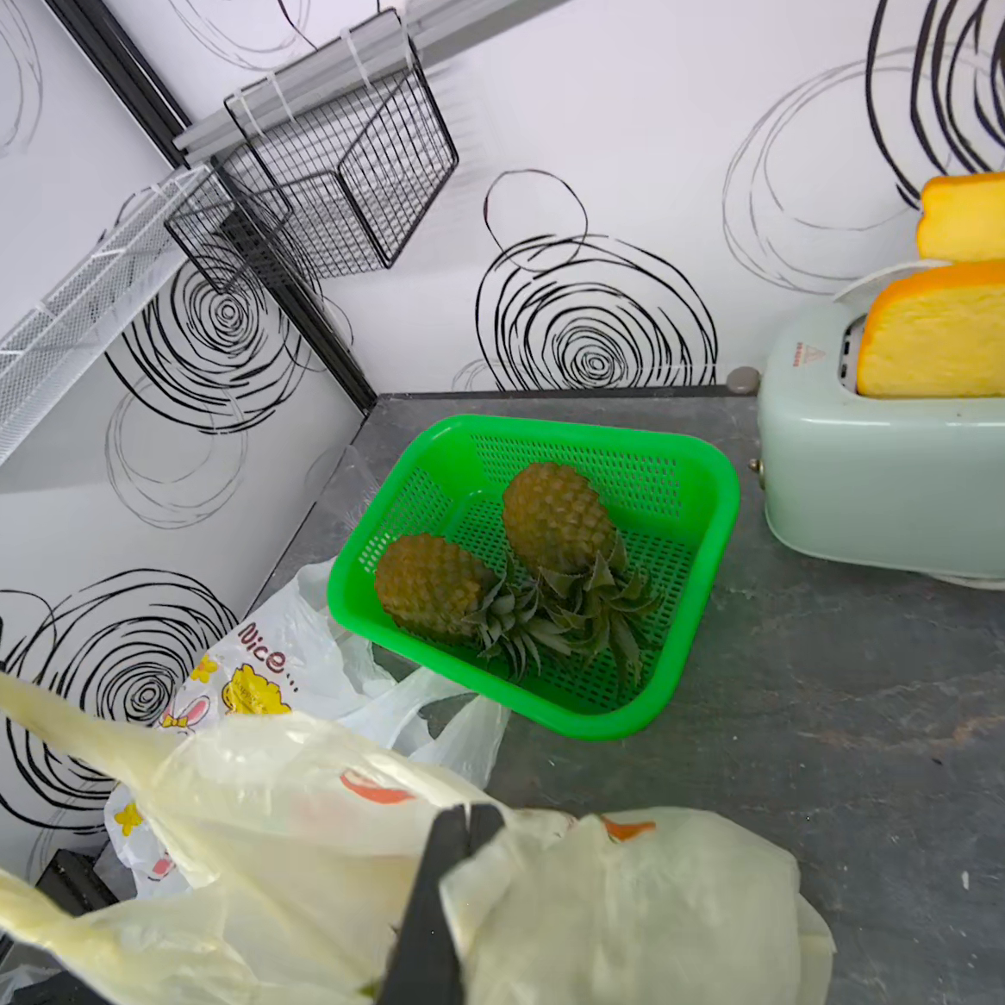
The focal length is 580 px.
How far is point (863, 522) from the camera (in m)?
0.432
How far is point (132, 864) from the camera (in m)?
0.555
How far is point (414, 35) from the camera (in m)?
0.498
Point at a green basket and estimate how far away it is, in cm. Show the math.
Pixel: (664, 479)
Edge pixels: (474, 689), (602, 427)
Size in the image = √((602 − 474)² + (689 − 427)²) = 292 px
Real size ≈ 26.3 cm
Distance = focal length × real size ÷ size in the image = 580 × 26.3 ÷ 292 = 52.2 cm
